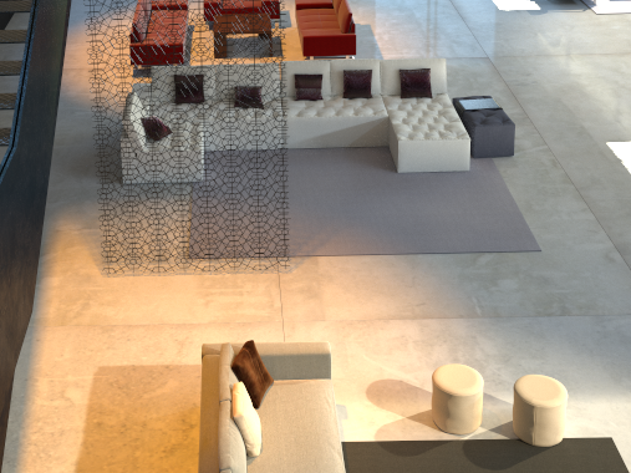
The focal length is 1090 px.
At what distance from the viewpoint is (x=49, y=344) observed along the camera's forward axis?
10263 mm

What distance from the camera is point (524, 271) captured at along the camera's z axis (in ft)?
37.6

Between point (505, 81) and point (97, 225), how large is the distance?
6.73 meters

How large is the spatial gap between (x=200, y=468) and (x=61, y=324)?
3070 millimetres

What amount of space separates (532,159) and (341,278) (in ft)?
11.9

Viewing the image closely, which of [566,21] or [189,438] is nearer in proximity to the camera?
[189,438]

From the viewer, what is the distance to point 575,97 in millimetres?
15445

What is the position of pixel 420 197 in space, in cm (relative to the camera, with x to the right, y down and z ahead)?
(118, -46, 1282)

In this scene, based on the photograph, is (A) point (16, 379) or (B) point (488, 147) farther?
(B) point (488, 147)

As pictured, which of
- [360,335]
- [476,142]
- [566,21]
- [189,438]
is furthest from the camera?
[566,21]

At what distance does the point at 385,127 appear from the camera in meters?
13.9

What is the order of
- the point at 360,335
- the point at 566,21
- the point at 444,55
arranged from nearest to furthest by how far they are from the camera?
the point at 360,335 < the point at 444,55 < the point at 566,21

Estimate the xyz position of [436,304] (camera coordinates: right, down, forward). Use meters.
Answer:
(1.13, 0.61, 10.94)

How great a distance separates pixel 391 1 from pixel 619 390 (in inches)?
432

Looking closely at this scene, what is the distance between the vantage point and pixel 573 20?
60.4 feet

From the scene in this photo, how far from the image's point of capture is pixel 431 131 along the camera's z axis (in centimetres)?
1339

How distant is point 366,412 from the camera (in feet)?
31.3

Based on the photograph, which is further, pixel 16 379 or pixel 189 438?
pixel 16 379

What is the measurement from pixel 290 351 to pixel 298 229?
3107 millimetres

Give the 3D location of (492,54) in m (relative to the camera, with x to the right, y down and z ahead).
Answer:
(2.73, -2.78, 16.98)

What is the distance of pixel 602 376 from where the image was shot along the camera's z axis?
32.9 ft

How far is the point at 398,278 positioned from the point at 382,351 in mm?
1237

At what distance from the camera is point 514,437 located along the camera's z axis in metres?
9.33
